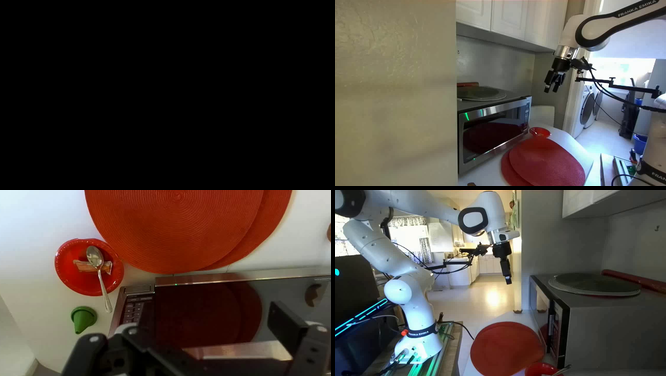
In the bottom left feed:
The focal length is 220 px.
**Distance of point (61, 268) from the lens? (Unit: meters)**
0.498

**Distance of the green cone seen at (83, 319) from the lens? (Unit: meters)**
0.588

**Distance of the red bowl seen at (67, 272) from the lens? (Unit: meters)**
0.512

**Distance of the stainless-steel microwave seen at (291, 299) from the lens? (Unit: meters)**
0.484

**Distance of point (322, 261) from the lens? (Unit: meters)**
0.578

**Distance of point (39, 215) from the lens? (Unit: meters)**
0.476

